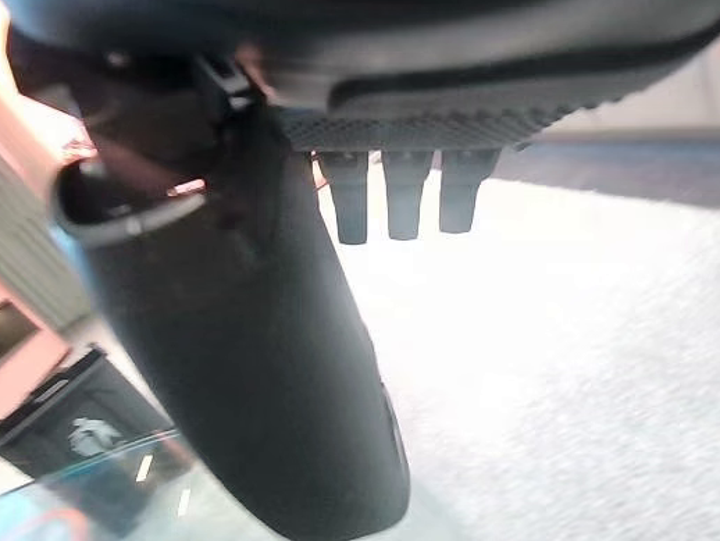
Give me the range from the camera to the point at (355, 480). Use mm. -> About 81 mm.
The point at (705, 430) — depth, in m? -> About 0.432 m.
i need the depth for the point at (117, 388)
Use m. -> About 0.793 m.
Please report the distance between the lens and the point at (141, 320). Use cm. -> About 6.1 cm.
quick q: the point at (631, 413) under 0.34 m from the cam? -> Nope.
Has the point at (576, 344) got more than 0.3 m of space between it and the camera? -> Yep.
